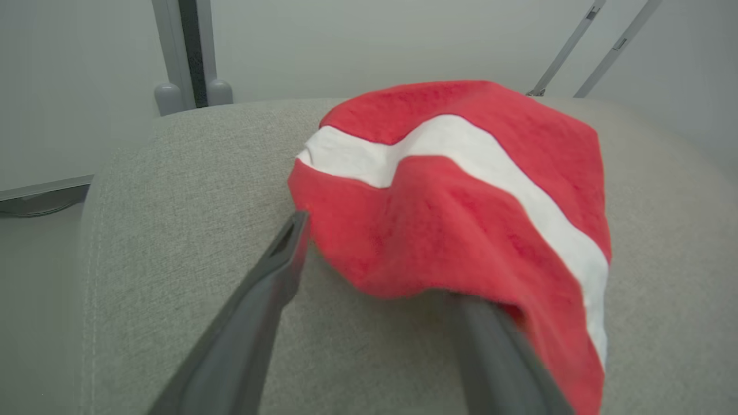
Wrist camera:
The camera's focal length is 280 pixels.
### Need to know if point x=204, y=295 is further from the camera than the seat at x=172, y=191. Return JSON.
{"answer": false}

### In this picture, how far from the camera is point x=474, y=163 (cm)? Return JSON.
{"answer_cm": 11.0}

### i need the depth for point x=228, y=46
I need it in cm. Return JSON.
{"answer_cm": 44.8}

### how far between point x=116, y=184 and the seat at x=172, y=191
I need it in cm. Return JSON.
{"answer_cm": 4.7}

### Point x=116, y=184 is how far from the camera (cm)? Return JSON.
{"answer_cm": 18.9}

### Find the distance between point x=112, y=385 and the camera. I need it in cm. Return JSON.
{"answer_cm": 11.7}

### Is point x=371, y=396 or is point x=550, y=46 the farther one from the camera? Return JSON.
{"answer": "point x=550, y=46"}

